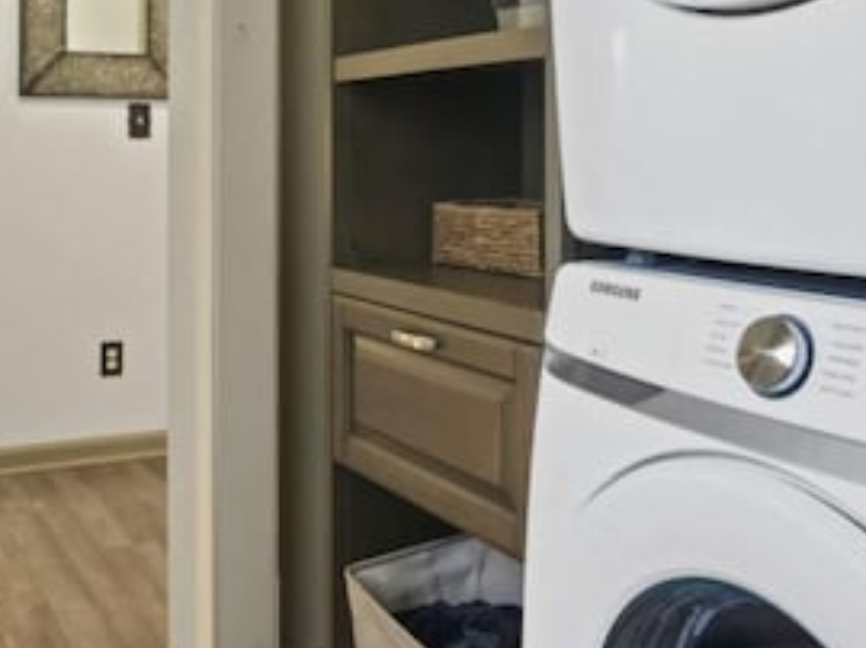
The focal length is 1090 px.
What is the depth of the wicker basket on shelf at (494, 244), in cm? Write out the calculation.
Edges: (430, 239), (543, 239)
Physical size ≈ 16.5 cm
Size in pixels = 543 − 430 = 113 px
Depth = focal length × physical size ÷ size in pixels = 1090 × 16.5 ÷ 113 = 159.2 cm
